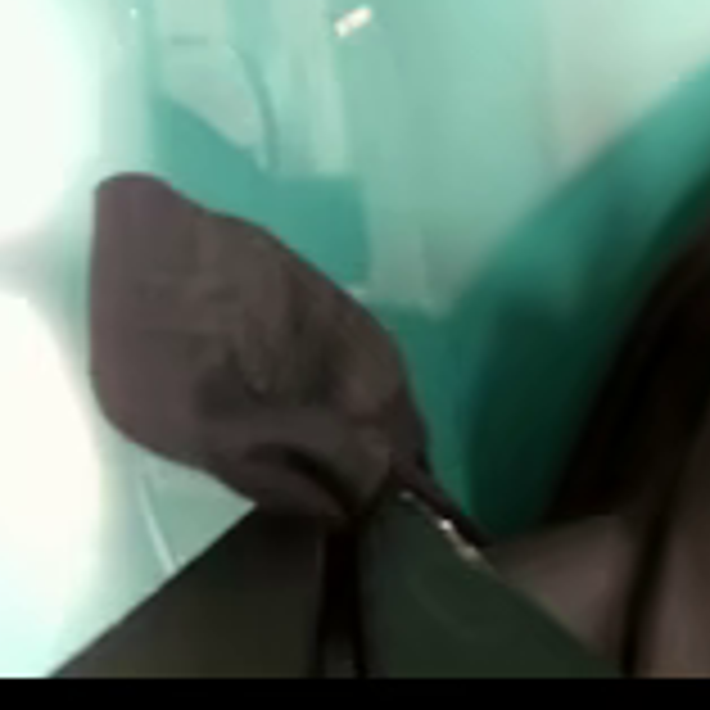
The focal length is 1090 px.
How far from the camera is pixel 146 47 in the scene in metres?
0.20

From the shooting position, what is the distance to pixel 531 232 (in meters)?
0.23

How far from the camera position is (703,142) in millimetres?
230

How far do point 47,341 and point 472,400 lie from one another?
9.1 centimetres

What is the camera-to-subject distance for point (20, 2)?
0.19 m

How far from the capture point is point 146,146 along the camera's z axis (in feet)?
0.68

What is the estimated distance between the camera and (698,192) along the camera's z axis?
23.4cm

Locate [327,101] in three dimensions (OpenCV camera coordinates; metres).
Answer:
(-0.005, -0.049, 0.210)

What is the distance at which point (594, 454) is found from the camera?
0.25 meters

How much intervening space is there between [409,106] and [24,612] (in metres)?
0.13

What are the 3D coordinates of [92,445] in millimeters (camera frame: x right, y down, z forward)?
(-54, 19, 225)

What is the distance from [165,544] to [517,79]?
0.12 m

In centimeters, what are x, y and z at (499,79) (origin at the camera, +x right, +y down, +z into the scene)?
(2.9, -5.5, 21.5)

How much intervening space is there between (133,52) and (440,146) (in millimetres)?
63

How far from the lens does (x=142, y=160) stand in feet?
0.68

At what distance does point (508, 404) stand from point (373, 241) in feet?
0.16

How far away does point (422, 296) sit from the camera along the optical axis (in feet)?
0.75
